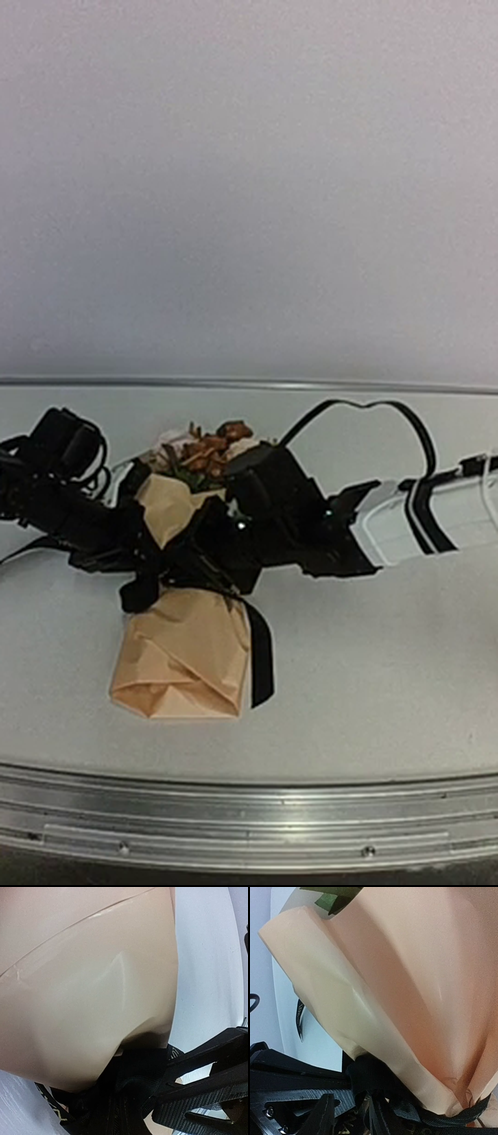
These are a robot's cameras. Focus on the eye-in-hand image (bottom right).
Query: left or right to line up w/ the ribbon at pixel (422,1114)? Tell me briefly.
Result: It's right for the ribbon at pixel (422,1114).
